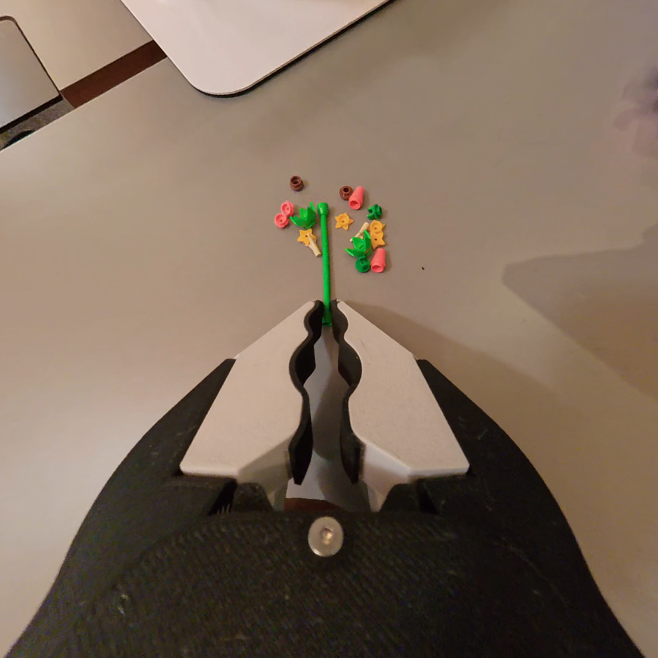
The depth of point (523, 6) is 0.198 m.
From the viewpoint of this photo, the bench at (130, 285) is 0.166 m away.
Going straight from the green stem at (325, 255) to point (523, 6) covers 0.218 m.
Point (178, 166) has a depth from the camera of 0.184 m.
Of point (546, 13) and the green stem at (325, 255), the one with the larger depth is point (546, 13).
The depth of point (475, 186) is 0.169 m.
